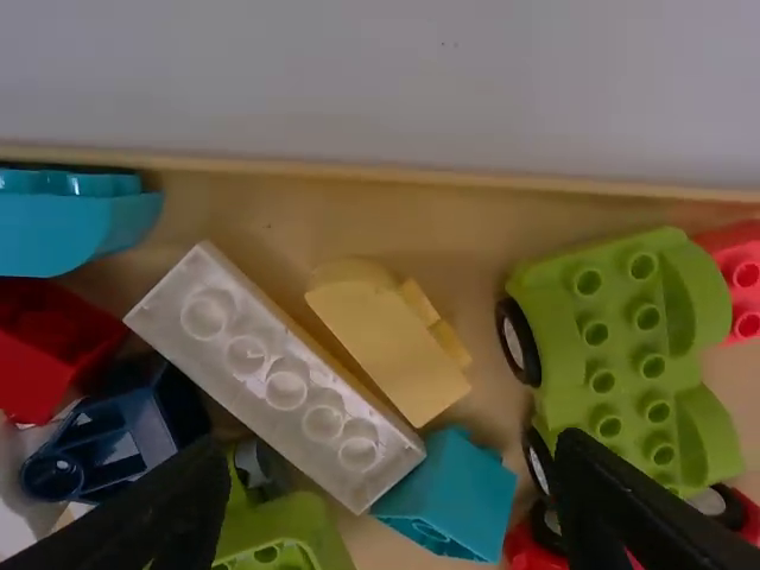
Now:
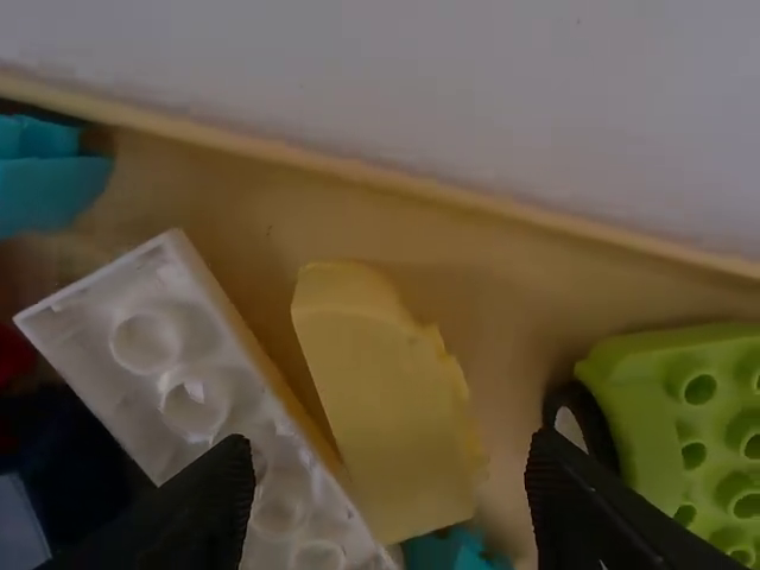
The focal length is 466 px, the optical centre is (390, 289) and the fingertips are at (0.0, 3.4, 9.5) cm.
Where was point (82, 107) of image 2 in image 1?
[137, 160]
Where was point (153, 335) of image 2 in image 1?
[208, 313]
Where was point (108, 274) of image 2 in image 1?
[170, 279]
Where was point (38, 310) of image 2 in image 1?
[136, 311]
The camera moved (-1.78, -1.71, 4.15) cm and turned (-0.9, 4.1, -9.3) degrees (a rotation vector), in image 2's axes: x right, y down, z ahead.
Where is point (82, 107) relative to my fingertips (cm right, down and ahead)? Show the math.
Match in image 1: (137, 160)
Lens distortion: small
Corrected for the turn = (137, 160) rotated by (0.9, -4.1, 9.3) degrees = (117, 103)
Shift in x = 117 - 82 = 35 px
Pixels from centre = 117 - 390 = -273 px
Depth = (focal length * move right - pixels from centre * move ahead) / shift = (466 * (-1.78) - (-273) * 4.15) / 35 = (-829.48 - (-1132.95)) / 35 = 303.47 / 35 = 8.7 cm
Right of the camera = (x - centre x) * depth / focal length = (82 - 390) * 8.7 / 466 = -5.8 cm
Down from the camera = (y - centre y) * depth / focal length = (107 - 289) * 8.7 / 466 = -3.4 cm
From the fingertips = (right, down, depth) - fingertips = (-5.8, -3.4, 8.7) - (0.0, 3.4, 9.5) = (-5.8, -6.8, -0.8) cm
Would closing now pinch that exact spot? no
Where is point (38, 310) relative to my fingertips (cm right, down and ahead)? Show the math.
Match in image 1: (136, 311)
Lens distortion: small
Corrected for the turn = (136, 311) rotated by (0.9, -4.1, 9.3) degrees = (91, 259)
Shift in x = 91 - 38 = 53 px
Pixels from centre = 91 - 390 = -299 px
Depth = (focal length * move right - pixels from centre * move ahead) / shift = (466 * (-1.78) - (-299) * 4.15) / 53 = (-829.48 - (-1240.85)) / 53 = 411.37 / 53 = 7.8 cm
Right of the camera = (x - centre x) * depth / focal length = (38 - 390) * 7.8 / 466 = -5.9 cm
Down from the camera = (y - centre y) * depth / focal length = (310 - 289) * 7.8 / 466 = 0.4 cm
From the fingertips = (right, down, depth) - fingertips = (-5.9, 0.4, 7.8) - (0.0, 3.4, 9.5) = (-5.9, -3.0, -1.7) cm
Would closing now pinch that exact spot? no
